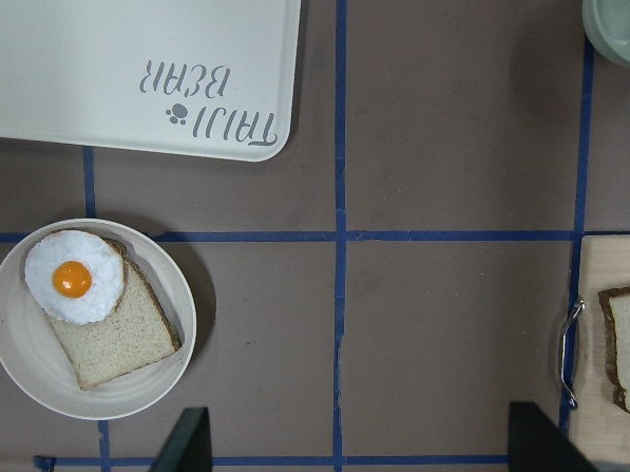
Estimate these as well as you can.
Would a gripper entering from the left border of the photo reach the fried egg at pixel (75,280) sooner than one entering from the right border?
=> Yes
To push the fried egg at pixel (75,280) away from the gripper, which side of it should your hand go on, right or left, as seen from the camera?
=> Right
